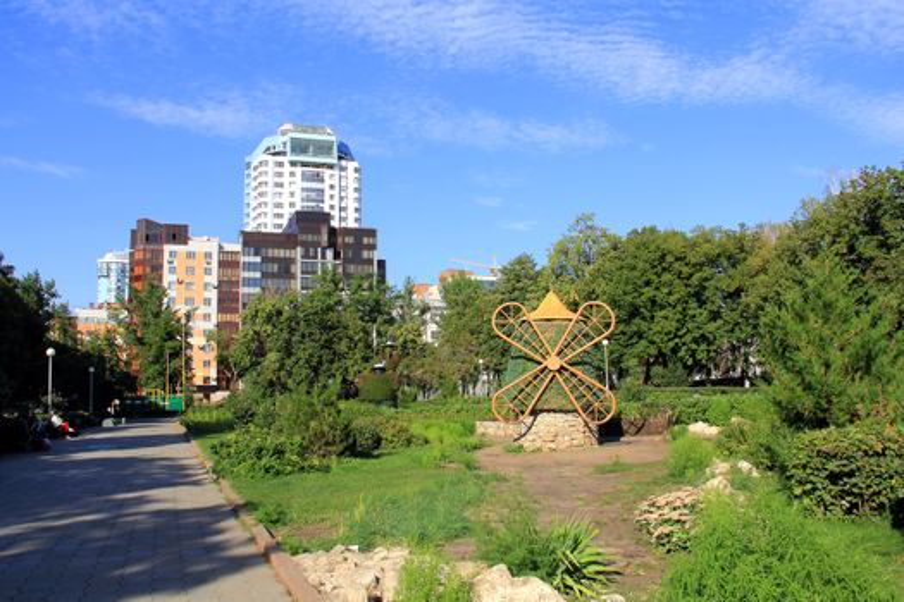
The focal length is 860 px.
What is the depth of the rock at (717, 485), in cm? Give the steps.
Endpoints: (703, 485), (732, 488)
Actual size ≈ 36.2 cm
Size in pixels = √((732 − 703)² + (488 − 485)²) = 29 px
Distance = focal length × actual size / size in pixels = 860 × 36.2 / 29 = 1073.5 cm
